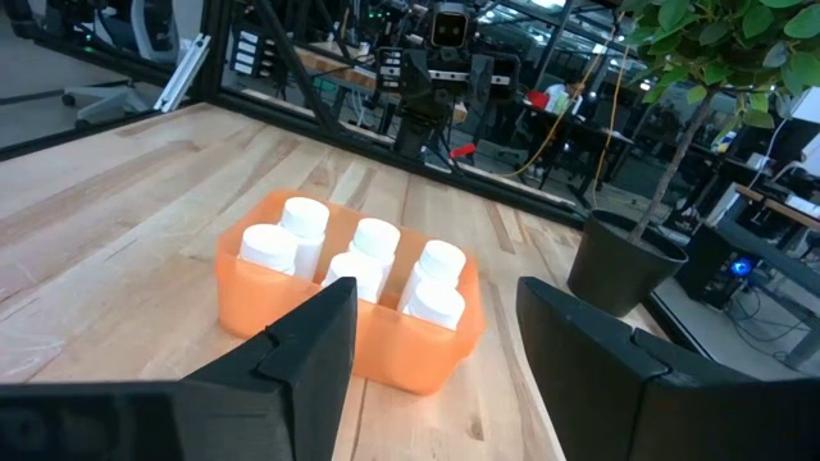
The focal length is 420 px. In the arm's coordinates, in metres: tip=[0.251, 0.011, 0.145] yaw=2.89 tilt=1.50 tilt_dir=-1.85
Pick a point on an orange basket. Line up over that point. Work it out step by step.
Orange basket: pixel (411, 351)
Where the gripper would land: below the image
Gap right in the image ≈ 0.028 m
Gap up in the image ≈ 0.122 m
Image right, in the arm's axes = (cos(yaw), sin(yaw)) = (cos(2.89), sin(2.89)) = (-0.969, 0.249)
Image up, in the arm's axes = (-sin(yaw), cos(yaw)) = (-0.249, -0.969)
Move = gap right × image right + gap up × image up = 0.028 × (-0.969, 0.249) + 0.122 × (-0.249, -0.969) = (-0.058, -0.111) m
Target = tip + move = (0.251, 0.011) + (-0.058, -0.111) = (0.193, -0.100) m
Distance to move = √((-0.058)² + (-0.111)²) = 0.125 m
Lined up to begin with (within 0.02 m)? 0.125 ≥ 0.02, so no
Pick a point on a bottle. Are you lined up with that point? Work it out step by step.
Bottle: pixel (269, 247)
Where the gripper would land: below the image
Gap right in the image ≈ -0.076 m
Gap up in the image ≈ 0.140 m
Image right, in the arm's axes = (cos(yaw), sin(yaw)) = (cos(2.89), sin(2.89)) = (-0.969, 0.249)
Image up, in the arm's axes = (-sin(yaw), cos(yaw)) = (-0.249, -0.969)
Move = gap right × image right + gap up × image up = -0.076 × (-0.969, 0.249) + 0.140 × (-0.249, -0.969) = (0.039, -0.155) m
Target = tip + move = (0.251, 0.011) + (0.039, -0.155) = (0.290, -0.144) m
Distance to move = √(0.039² + (-0.155)²) = 0.160 m
Lined up (within 0.02 m)? 0.160 ≥ 0.02, so no
